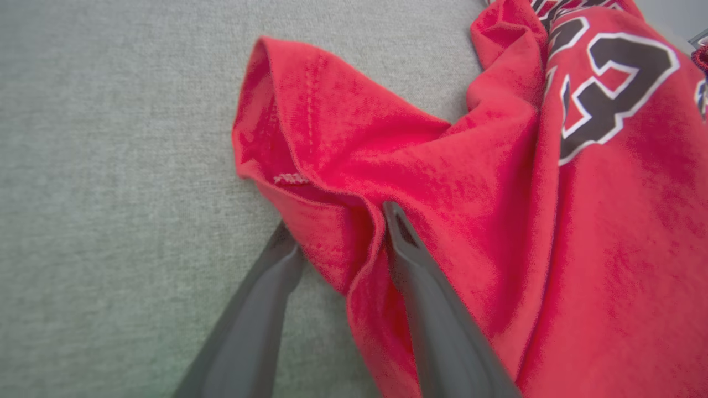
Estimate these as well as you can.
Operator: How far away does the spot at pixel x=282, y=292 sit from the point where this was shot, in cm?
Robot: 7.4
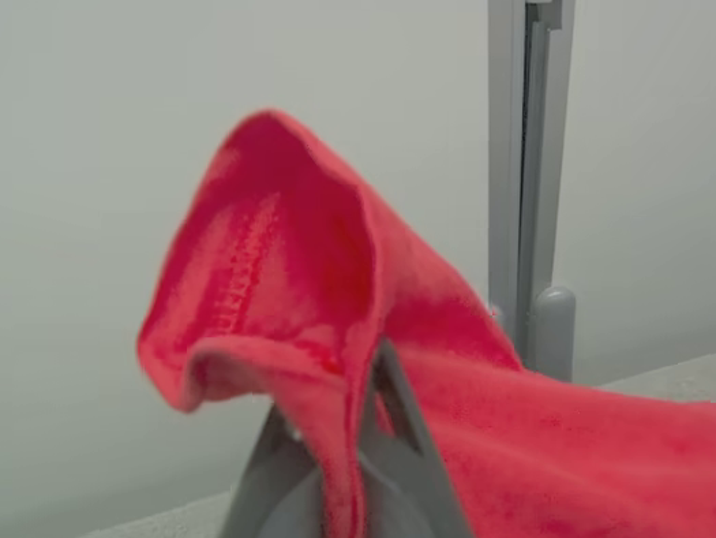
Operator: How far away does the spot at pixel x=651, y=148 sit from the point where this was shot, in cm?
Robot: 53.6
